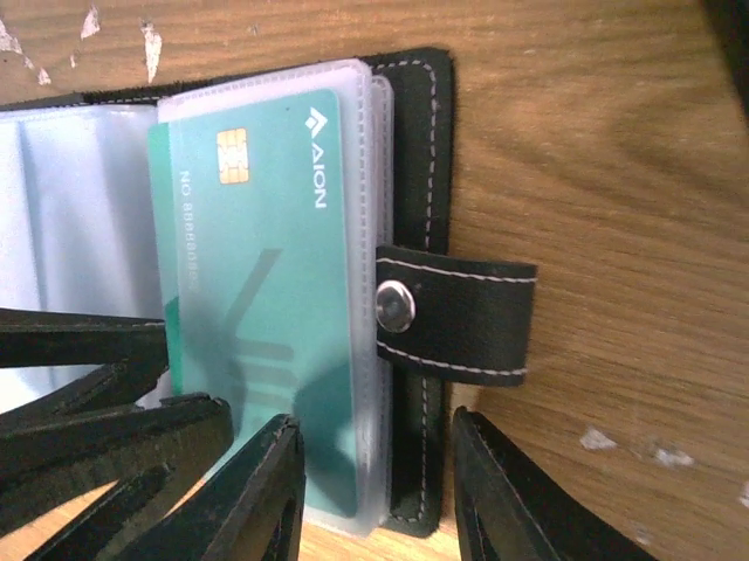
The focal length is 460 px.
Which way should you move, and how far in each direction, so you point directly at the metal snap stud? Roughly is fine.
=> Right by 3 millimeters, up by 30 millimeters.
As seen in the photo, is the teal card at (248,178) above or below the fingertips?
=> Above.
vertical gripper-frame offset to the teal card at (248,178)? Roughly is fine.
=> Up by 49 millimeters.
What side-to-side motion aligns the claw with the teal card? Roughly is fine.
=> Left by 27 millimeters.
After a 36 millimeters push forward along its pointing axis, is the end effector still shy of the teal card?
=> No.
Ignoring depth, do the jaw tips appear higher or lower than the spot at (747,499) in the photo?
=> Higher.
